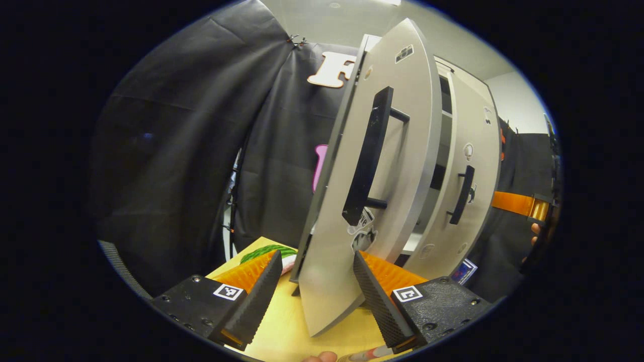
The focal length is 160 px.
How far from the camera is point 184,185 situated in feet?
1.217

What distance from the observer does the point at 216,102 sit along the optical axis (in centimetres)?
38.1

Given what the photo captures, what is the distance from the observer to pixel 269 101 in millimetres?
607

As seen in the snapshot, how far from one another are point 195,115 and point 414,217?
1.876ft

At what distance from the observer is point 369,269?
98 millimetres

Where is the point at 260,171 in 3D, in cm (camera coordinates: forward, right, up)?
(66.6, -26.9, 6.0)

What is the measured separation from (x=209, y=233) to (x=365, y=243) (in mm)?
661

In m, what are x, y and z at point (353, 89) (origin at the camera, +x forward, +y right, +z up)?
(0.299, 0.072, 0.241)

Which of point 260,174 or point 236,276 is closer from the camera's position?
point 236,276

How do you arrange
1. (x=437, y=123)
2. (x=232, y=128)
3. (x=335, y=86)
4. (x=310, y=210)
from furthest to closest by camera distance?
1. (x=335, y=86)
2. (x=232, y=128)
3. (x=310, y=210)
4. (x=437, y=123)

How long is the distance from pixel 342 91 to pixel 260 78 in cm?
37.0

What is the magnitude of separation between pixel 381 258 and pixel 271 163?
26.51 inches

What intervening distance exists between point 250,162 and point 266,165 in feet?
0.258

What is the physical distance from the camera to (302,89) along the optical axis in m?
0.634

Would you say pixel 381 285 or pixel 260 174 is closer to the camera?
pixel 381 285

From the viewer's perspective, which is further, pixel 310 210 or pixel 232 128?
pixel 232 128

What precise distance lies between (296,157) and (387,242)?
618 mm

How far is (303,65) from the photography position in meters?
0.620

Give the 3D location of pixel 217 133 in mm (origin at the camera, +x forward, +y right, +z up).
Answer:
(441, -355, 193)

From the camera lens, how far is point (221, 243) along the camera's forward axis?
660 millimetres

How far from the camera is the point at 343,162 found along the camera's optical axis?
265 millimetres

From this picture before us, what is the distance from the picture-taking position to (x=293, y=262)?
0.509m

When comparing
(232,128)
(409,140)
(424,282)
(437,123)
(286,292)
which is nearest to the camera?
(424,282)
